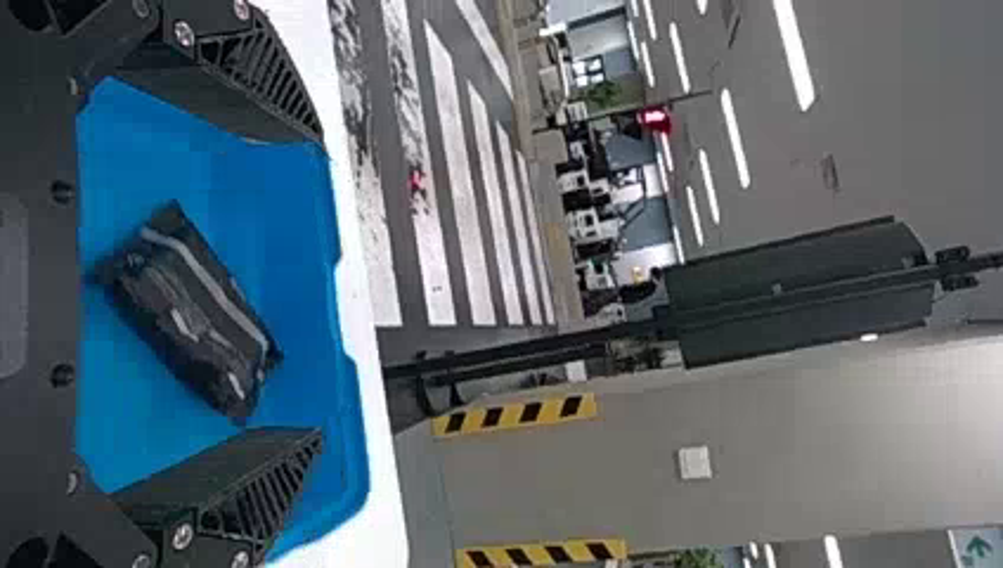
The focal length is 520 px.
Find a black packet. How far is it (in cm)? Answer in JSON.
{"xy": [164, 278], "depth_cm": 31.2}
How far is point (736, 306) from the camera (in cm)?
151.5
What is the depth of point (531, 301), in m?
5.379
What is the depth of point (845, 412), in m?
2.071
